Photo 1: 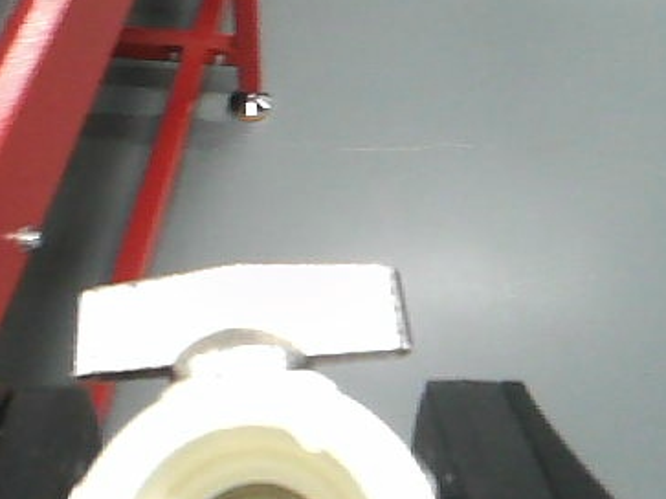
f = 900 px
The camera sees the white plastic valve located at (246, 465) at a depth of 0.12 m.
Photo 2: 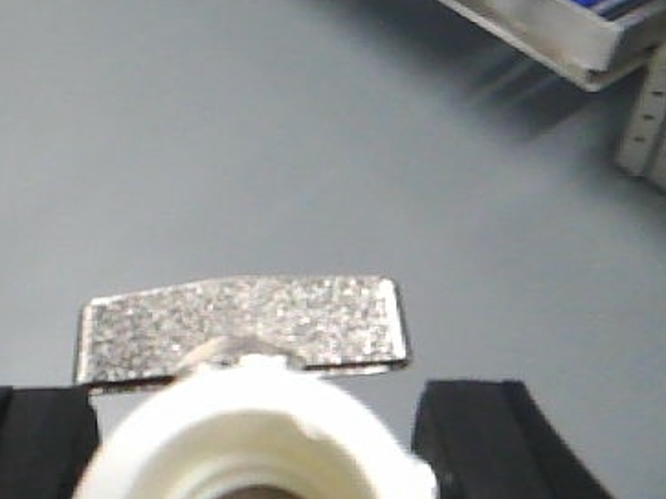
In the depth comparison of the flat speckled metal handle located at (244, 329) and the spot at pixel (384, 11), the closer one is the flat speckled metal handle located at (244, 329).
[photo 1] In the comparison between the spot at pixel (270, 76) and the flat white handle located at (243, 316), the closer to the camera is the flat white handle located at (243, 316).
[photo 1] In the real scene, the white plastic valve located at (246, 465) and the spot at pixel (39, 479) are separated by 0.03 m, point to point.
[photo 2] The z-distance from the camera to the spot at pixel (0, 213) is 1.47 m.
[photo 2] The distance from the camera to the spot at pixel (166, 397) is 0.11 m.
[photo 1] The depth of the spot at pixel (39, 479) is 0.10 m.
